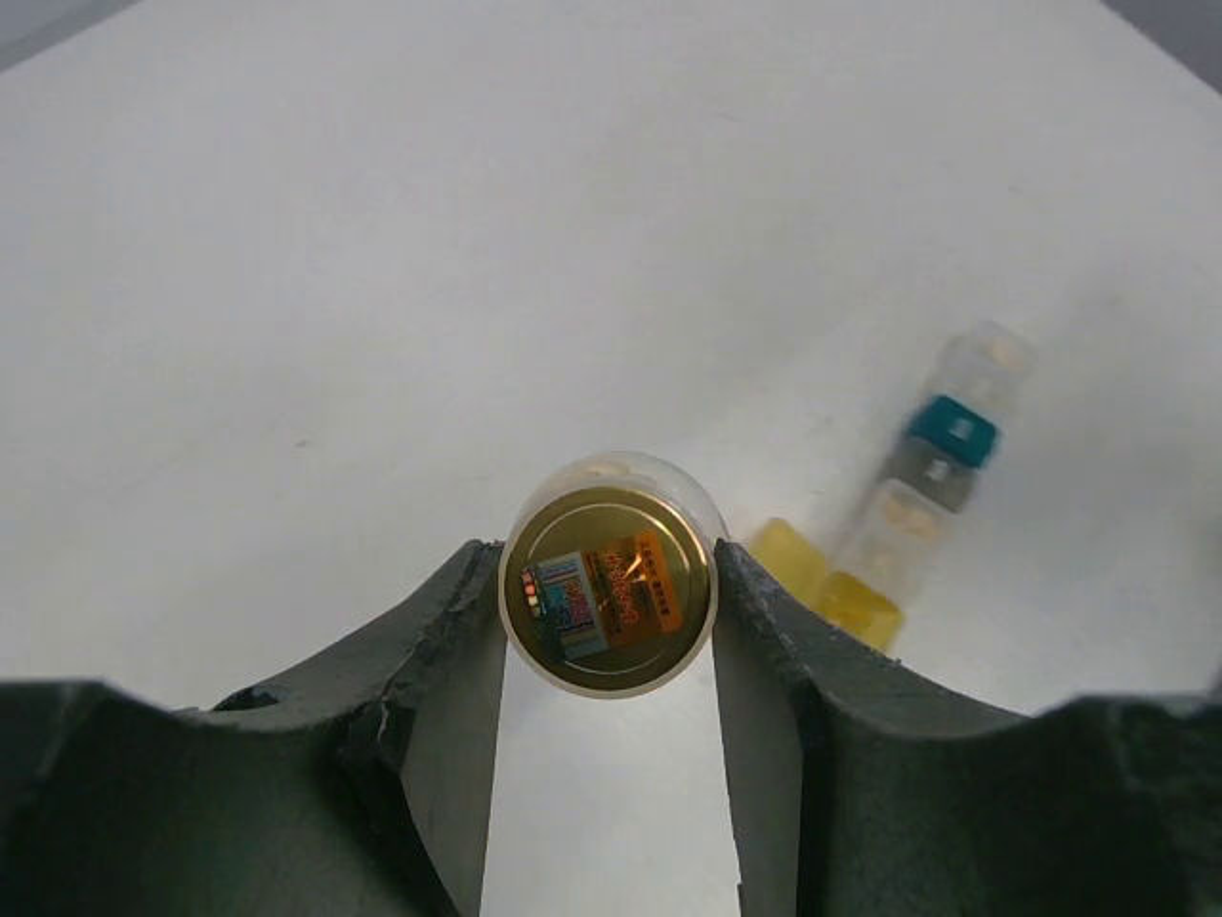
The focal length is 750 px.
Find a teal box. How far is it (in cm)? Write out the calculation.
Location: (944, 421)
Endpoints: (921, 411), (991, 451)
Size in pixels = √((991 - 921)² + (451 - 411)²) = 81 px
Actual size ≈ 4.1 cm
Distance from the camera = focal length × actual size / size in pixels = 750 × 4.1 / 81 = 38.0 cm
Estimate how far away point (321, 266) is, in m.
0.41
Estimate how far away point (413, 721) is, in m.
0.08
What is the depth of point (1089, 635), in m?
0.39
